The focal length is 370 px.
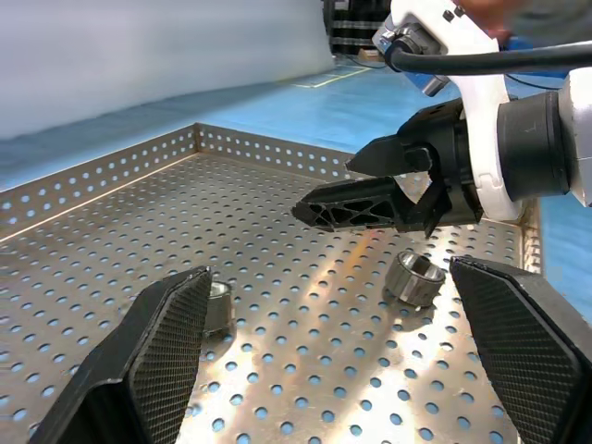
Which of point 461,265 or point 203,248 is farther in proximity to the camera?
point 203,248

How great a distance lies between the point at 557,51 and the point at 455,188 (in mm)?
75

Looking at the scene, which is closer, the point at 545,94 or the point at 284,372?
the point at 545,94

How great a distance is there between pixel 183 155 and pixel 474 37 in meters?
0.387

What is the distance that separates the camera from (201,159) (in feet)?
1.532

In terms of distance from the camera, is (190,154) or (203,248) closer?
(203,248)

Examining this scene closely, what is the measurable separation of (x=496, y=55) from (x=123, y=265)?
0.268 m

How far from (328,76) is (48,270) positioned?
89.7 cm

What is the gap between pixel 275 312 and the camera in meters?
0.236

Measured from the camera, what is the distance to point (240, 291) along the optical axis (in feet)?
0.828

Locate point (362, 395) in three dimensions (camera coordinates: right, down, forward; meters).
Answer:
(0.033, 0.087, 0.187)

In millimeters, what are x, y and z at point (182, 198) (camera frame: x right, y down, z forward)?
(-118, -29, 371)

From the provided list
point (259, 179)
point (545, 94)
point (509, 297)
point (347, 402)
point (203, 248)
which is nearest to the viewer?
point (509, 297)

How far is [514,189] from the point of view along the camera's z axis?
0.156m

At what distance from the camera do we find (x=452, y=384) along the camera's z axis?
19.4cm

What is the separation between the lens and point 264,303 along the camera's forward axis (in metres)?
0.242

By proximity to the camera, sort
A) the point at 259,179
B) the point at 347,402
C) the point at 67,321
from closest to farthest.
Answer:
the point at 347,402
the point at 67,321
the point at 259,179

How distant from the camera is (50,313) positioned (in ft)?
0.761

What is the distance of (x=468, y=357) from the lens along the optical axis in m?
0.209

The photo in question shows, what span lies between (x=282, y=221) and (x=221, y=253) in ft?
0.225

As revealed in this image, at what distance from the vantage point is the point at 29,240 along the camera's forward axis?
30.3 centimetres

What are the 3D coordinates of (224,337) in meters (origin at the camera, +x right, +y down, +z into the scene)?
(-0.045, 0.067, 0.219)

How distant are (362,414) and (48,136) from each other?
59.3 centimetres
